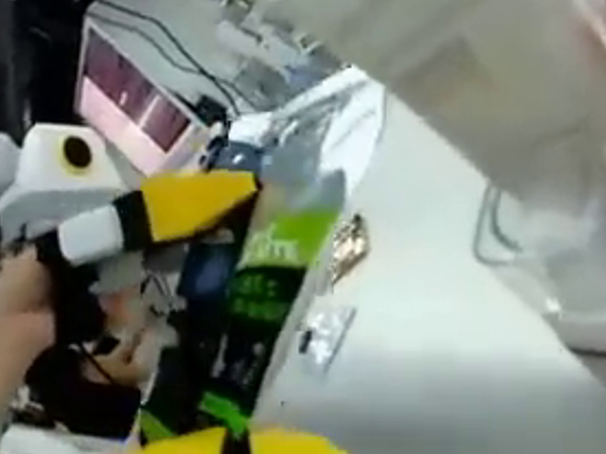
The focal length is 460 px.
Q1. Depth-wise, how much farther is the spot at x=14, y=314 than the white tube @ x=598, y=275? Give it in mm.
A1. 162 millimeters

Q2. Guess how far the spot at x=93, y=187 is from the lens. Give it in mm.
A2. 257 millimeters

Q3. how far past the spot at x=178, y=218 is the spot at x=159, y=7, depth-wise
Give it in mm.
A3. 3820 millimeters

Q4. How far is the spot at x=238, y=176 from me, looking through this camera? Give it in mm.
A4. 190 millimeters

